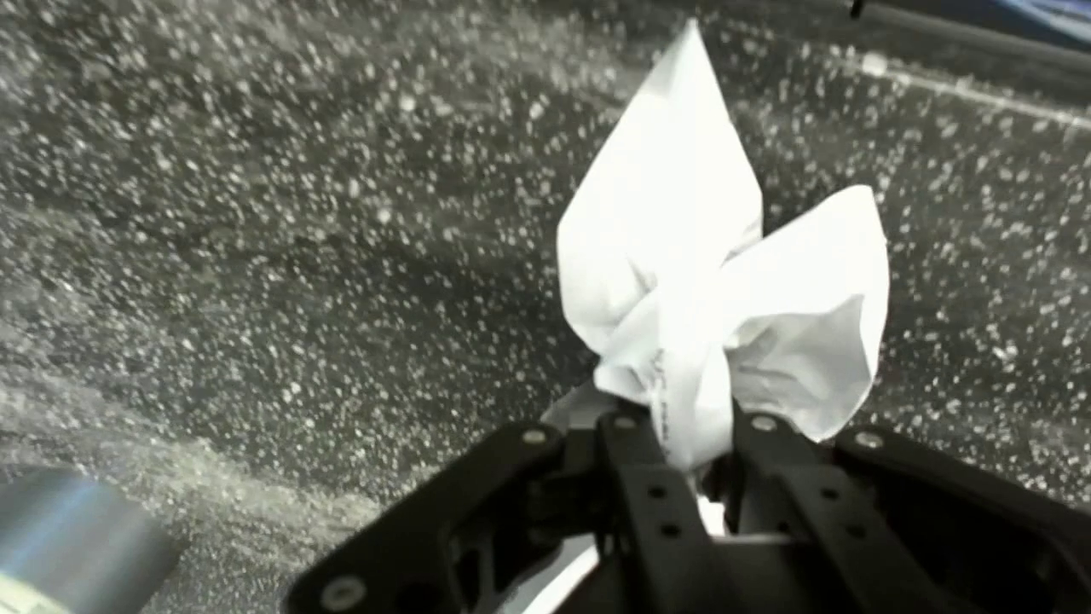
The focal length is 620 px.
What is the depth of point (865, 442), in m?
0.12
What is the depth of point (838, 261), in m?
0.14
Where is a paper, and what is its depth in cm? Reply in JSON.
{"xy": [721, 314], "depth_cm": 13.5}
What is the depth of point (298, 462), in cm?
24.6
